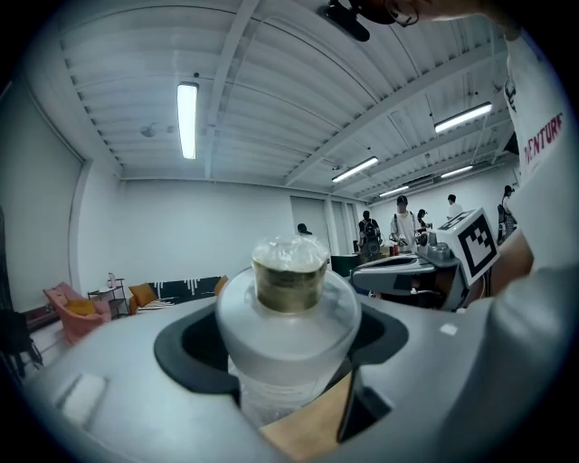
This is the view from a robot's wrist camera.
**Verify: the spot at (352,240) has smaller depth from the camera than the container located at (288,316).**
no

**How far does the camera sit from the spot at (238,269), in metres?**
2.820 metres

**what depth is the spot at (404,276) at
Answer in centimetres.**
12.9 centimetres

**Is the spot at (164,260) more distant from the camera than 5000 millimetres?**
no

